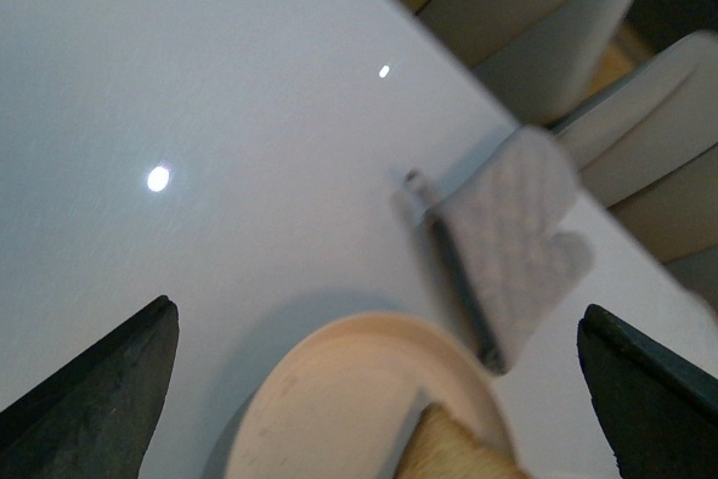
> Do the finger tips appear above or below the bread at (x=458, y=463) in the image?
Above.
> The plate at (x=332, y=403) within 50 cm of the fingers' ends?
Yes.
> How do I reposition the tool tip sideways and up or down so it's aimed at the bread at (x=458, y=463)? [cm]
right: 7.5, down: 23.1
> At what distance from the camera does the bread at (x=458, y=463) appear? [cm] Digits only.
31.7
